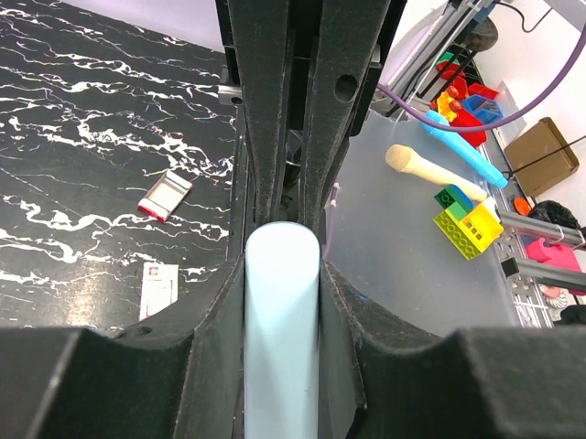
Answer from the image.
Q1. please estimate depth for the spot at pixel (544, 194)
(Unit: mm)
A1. 2166

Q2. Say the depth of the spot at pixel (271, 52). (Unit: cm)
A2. 12.3

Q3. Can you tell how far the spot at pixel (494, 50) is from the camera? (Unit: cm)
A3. 263.8

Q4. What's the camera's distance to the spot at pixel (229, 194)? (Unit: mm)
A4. 520

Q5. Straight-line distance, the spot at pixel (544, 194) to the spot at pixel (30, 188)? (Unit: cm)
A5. 256.9

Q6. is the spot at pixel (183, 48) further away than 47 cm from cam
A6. yes

